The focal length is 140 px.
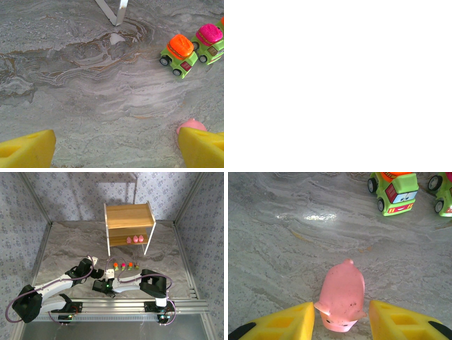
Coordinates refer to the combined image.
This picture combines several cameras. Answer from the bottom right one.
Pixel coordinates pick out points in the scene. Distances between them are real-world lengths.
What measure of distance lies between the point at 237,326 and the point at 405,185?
169 mm

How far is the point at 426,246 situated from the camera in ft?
0.398

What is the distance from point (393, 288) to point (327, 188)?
0.372 ft

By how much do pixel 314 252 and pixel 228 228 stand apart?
0.085m

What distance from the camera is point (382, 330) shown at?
6.7 cm

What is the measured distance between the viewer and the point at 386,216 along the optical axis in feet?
0.422

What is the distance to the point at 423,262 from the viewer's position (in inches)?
4.64

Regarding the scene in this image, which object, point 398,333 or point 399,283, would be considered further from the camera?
point 399,283

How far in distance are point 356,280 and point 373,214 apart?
0.070 meters

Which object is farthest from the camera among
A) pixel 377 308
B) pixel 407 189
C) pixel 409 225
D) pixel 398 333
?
pixel 409 225

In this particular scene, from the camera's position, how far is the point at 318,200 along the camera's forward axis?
0.133m

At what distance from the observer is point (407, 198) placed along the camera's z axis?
0.113 meters

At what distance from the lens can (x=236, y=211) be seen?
13.1 cm

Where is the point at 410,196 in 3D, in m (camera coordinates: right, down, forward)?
(0.057, -0.049, 0.111)

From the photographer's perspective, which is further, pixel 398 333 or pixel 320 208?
pixel 320 208

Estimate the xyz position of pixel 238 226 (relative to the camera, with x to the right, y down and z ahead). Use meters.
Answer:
(-0.096, -0.028, 0.127)

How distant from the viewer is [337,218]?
0.421 feet
